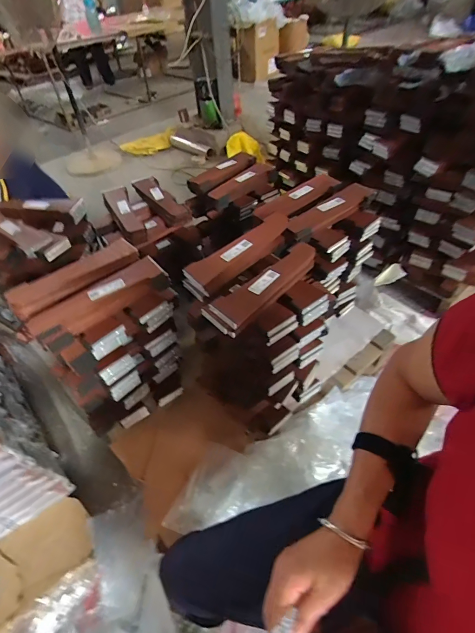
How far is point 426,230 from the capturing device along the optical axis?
48.01 inches

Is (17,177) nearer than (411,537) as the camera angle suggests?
No

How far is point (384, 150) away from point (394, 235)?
0.307 metres

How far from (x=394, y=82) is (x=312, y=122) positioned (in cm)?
31.6

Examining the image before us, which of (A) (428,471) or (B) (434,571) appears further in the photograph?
(A) (428,471)

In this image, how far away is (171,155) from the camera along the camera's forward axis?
7.418 ft

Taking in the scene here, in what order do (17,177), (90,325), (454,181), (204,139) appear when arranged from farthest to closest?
(204,139) > (17,177) > (454,181) > (90,325)

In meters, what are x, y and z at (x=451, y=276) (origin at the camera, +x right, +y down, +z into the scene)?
(0.778, -0.144, 1.246)

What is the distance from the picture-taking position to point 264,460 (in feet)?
3.032

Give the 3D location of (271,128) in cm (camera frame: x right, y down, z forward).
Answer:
(15.3, -84.4, 153.9)

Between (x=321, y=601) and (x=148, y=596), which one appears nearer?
(x=321, y=601)

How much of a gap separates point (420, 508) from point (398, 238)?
3.588 feet

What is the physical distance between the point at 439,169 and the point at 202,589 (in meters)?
1.213

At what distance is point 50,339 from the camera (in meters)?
0.694

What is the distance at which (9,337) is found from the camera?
1334 millimetres

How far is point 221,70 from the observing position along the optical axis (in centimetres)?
205.0

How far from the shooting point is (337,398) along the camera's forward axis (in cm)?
104.9

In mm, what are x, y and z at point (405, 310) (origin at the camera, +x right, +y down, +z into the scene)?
(632, -22, 1289)

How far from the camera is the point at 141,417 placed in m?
0.989

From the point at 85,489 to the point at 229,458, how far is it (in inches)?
18.50

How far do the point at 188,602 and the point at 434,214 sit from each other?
4.110 ft

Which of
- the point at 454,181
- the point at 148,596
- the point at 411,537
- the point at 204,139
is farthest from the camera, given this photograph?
the point at 204,139

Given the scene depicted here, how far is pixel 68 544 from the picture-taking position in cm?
87.9
